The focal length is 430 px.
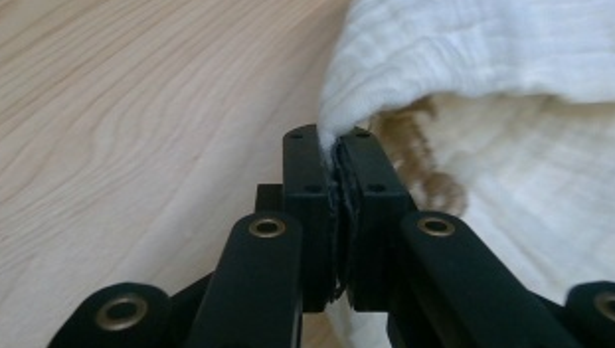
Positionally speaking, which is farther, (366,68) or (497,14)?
(497,14)

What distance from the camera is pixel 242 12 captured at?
18.7 cm

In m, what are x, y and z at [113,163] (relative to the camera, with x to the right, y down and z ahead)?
(-0.068, -0.004, 0.149)

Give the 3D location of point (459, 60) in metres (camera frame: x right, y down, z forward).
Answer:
(0.043, -0.032, 0.122)

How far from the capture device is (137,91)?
0.162 m

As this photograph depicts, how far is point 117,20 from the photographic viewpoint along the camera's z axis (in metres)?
0.175

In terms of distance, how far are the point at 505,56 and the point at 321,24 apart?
0.288ft

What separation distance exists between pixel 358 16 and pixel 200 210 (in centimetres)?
8.1

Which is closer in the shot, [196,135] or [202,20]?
[196,135]

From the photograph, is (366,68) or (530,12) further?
(530,12)

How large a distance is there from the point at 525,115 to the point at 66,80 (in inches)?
6.72

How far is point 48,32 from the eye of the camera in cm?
16.7

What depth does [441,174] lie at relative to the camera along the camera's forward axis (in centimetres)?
13.6

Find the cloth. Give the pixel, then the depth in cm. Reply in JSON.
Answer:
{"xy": [509, 40], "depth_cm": 13.2}

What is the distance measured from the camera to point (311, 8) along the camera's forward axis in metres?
0.195

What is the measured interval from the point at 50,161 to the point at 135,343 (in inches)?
4.63

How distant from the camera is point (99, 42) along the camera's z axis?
0.169m

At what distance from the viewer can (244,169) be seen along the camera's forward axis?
0.155m
